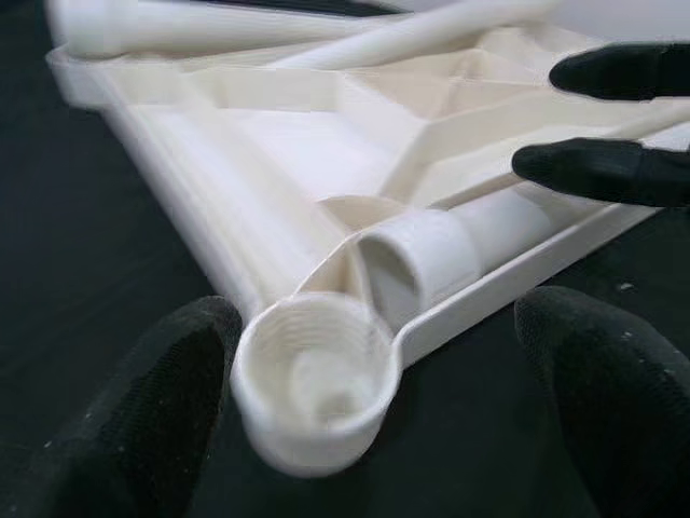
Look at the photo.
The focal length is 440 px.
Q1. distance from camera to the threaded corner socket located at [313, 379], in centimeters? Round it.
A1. Roughly 15 cm from the viewpoint.

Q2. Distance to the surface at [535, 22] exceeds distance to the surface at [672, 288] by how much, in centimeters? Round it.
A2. 22 cm, approximately.

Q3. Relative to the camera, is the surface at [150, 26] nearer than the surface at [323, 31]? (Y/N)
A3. Y

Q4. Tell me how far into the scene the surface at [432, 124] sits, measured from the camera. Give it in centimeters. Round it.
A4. Around 28 cm.

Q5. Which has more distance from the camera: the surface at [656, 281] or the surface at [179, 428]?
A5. The surface at [656, 281] is the farther one.

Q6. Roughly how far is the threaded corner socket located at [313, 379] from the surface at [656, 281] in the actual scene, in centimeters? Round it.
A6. 20 cm

